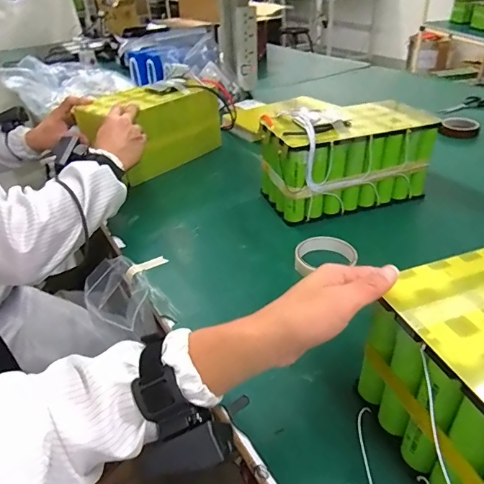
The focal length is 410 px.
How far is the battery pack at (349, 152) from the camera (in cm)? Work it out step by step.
Endpoints: (259, 128), (439, 128)
True size ≈ 31.7 cm
Size in the image = 439 - 259 = 180 px
Depth = focal length × true size / size in the image = 410 × 31.7 / 180 = 72.2 cm
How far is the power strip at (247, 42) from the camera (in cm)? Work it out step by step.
Endpoints: (245, 5), (246, 91)
True size ≈ 25.9 cm
Size in the image = √((246 - 245)² + (91 - 5)²) = 86 px
Depth = focal length × true size / size in the image = 410 × 25.9 / 86 = 123.5 cm
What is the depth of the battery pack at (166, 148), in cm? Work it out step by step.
Endpoints: (75, 123), (219, 123)
True size ≈ 32.4 cm
Size in the image = 219 - 75 = 144 px
Depth = focal length × true size / size in the image = 410 × 32.4 / 144 = 92.2 cm
